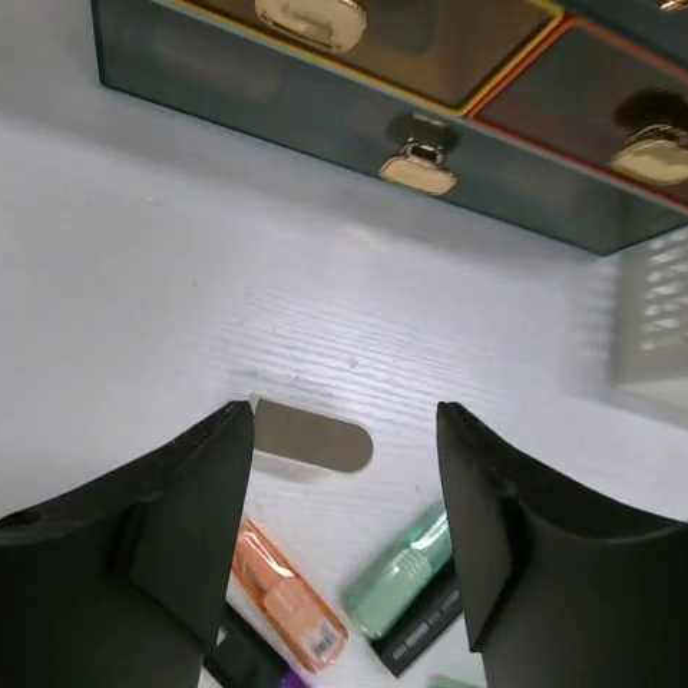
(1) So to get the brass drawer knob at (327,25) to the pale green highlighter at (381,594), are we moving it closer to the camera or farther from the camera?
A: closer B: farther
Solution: B
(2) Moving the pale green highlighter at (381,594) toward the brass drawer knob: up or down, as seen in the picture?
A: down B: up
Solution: B
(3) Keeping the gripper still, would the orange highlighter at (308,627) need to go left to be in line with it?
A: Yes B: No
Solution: B
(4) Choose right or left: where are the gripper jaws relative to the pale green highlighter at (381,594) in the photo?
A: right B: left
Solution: B
